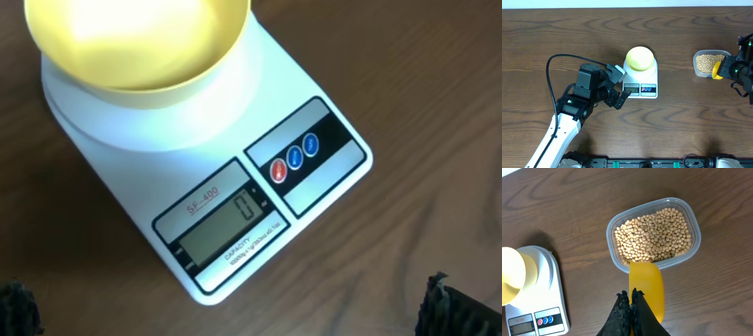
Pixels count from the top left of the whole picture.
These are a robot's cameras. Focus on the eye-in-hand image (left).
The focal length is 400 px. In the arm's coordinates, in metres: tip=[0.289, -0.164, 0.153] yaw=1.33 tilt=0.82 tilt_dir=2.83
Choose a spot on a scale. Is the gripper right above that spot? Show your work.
Scale: pixel (141, 140)
Where the gripper would land: (207, 315)
Offset right in the image ~ -0.043 m
Offset up in the image ~ 0.098 m
Image right, in the arm's axes = (cos(yaw), sin(yaw)) = (cos(1.33), sin(1.33)) = (0.238, 0.971)
Image up, in the arm's axes = (-sin(yaw), cos(yaw)) = (-0.971, 0.238)
Move = offset right * image right + offset up * image up = -0.043 * (0.238, 0.971) + 0.098 * (-0.971, 0.238) = (-0.105, -0.018) m
Goal = tip + move = (0.289, -0.164) + (-0.105, -0.018) = (0.184, -0.182) m
Length of the move = sqrt((-0.105)**2 + (-0.018)**2) = 0.107 m
Lined up (within 0.02 m)? 0.107 >= 0.02, so no
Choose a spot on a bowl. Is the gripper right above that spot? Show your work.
Bowl: pixel (135, 16)
Where the gripper would land: (207, 315)
Offset right in the image ~ -0.053 m
Offset up in the image ~ 0.179 m
Image right, in the arm's axes = (cos(yaw), sin(yaw)) = (cos(1.33), sin(1.33)) = (0.238, 0.971)
Image up, in the arm's axes = (-sin(yaw), cos(yaw)) = (-0.971, 0.238)
Move = offset right * image right + offset up * image up = -0.053 * (0.238, 0.971) + 0.179 * (-0.971, 0.238) = (-0.186, -0.009) m
Goal = tip + move = (0.289, -0.164) + (-0.186, -0.009) = (0.103, -0.173) m
Length of the move = sqrt((-0.186)**2 + (-0.009)**2) = 0.186 m
Lined up (within 0.02 m)? 0.186 >= 0.02, so no
